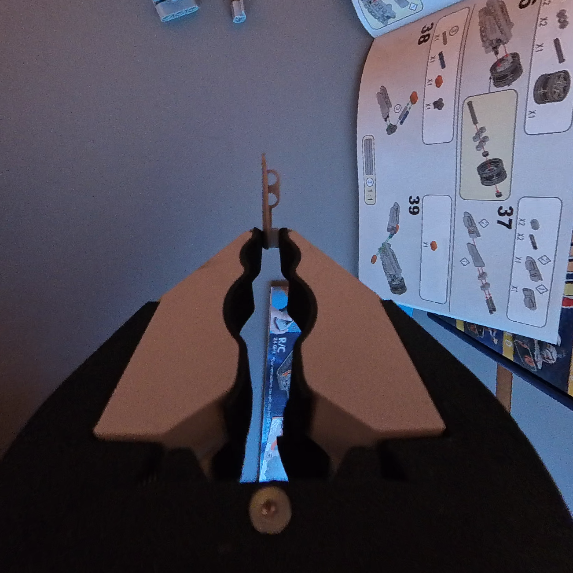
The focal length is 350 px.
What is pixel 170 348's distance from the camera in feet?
0.268

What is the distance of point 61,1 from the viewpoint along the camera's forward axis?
0.178 m

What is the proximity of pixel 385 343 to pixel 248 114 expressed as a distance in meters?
0.195

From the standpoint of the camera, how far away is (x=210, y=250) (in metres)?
0.245

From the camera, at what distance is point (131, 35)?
0.192 m

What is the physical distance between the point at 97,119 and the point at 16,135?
4.5 centimetres

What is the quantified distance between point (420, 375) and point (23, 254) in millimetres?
235

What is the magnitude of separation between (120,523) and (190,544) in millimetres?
10

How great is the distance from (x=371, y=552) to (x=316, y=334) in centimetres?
4.4

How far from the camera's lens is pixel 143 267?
0.235m

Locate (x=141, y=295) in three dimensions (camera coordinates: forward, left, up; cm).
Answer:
(24.0, 9.9, -0.5)

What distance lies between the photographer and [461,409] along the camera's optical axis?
7.1 centimetres

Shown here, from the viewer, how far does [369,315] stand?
0.302ft

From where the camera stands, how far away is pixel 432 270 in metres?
0.235

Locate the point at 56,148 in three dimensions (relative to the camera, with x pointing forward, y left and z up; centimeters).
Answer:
(19.9, 13.5, 8.2)

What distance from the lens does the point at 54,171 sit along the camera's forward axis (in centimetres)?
20.2

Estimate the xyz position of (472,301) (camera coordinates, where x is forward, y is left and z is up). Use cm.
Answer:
(22.2, -11.4, -0.7)
